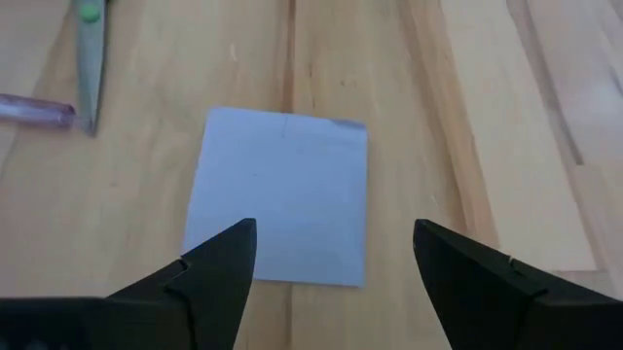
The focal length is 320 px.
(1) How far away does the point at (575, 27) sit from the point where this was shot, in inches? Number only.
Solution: 7.9
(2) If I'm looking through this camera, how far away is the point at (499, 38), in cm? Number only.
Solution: 19.5
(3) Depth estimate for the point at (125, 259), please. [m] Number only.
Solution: 0.137
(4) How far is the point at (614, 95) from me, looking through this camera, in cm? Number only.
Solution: 17.9
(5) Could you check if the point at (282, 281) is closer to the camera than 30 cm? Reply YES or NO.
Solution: YES
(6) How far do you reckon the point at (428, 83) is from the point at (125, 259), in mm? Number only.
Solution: 179
